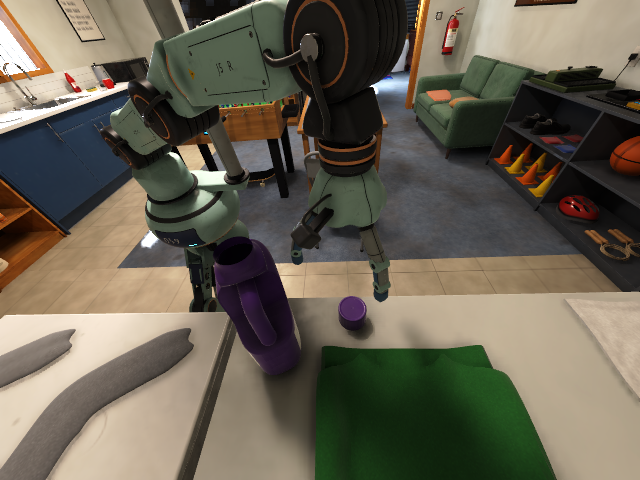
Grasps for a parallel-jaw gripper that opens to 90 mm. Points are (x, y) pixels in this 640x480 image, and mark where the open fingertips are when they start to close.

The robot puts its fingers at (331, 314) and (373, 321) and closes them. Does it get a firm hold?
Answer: Yes

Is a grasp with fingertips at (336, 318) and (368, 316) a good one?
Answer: Yes

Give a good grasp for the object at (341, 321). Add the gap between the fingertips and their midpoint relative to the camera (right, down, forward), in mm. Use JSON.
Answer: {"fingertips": [[334, 314], [370, 317]], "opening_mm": 75, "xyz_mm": [67, 159, 479]}

